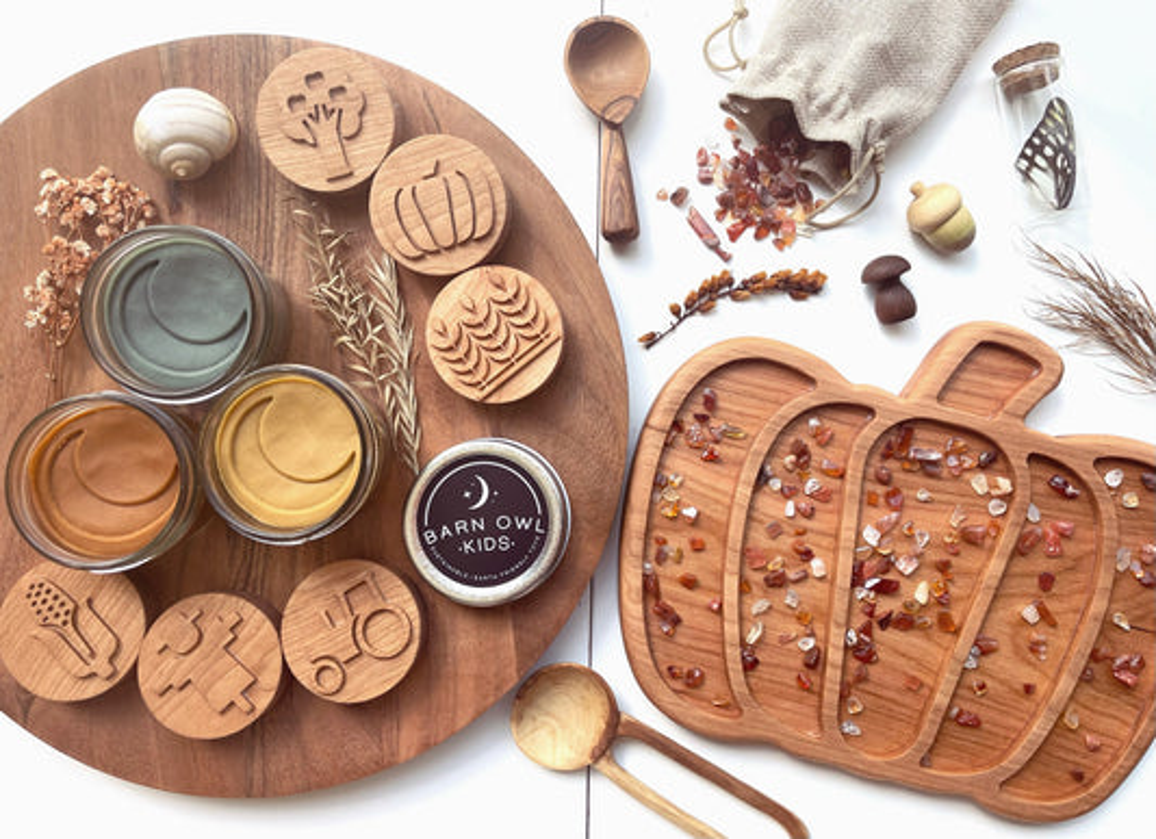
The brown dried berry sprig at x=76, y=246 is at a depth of 18 inches.
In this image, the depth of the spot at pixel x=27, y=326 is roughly 18 inches.
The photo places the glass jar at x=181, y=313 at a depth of 18 inches.
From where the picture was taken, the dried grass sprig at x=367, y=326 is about 18 inches away.
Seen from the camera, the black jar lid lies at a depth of 18 inches.
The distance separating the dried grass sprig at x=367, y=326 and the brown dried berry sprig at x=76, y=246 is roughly 5 inches.
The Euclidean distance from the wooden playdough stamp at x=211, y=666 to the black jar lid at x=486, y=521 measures 5 inches.
